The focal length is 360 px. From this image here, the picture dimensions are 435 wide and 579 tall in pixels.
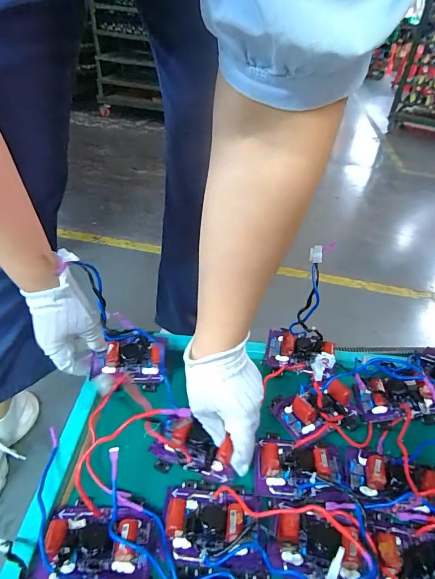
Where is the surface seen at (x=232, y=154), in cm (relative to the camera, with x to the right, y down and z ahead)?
(1.1, -9.6, 26.0)

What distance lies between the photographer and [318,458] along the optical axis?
0.37 meters

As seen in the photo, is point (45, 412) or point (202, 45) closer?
point (202, 45)

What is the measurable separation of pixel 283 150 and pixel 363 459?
346 millimetres

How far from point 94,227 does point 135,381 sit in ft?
3.38

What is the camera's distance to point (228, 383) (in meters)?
0.34

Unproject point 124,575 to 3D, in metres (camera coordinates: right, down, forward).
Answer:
(-0.081, 0.249, 0.297)

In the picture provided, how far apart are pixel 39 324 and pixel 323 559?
388 millimetres

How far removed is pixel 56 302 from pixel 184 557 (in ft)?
0.95

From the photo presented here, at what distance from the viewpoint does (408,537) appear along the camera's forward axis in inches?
13.16

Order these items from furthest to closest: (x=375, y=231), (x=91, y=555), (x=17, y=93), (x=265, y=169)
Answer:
(x=375, y=231), (x=17, y=93), (x=91, y=555), (x=265, y=169)

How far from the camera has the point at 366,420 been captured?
0.44 m

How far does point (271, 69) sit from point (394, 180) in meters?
2.00

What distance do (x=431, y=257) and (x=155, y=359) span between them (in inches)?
65.28

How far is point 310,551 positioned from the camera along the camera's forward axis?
1.039ft

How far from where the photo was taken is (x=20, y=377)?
0.56m

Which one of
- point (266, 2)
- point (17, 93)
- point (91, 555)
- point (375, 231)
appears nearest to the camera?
point (266, 2)

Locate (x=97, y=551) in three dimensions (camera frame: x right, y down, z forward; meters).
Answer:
(-0.105, 0.229, 0.301)

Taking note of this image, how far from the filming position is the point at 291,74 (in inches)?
7.81

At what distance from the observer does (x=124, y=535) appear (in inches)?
11.83

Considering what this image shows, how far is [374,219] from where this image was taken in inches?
73.88

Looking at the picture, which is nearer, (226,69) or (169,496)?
(226,69)

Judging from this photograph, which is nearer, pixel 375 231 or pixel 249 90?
pixel 249 90
